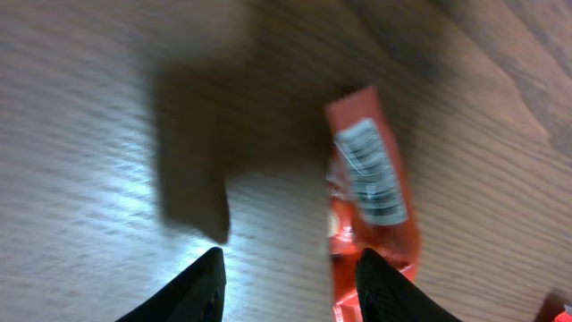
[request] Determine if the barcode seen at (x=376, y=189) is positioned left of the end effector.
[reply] No
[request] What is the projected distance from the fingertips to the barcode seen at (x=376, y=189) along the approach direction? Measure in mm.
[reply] Around 9 millimeters
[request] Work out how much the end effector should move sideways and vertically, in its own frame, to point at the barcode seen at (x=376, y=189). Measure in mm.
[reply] Right by 29 millimeters and up by 23 millimeters
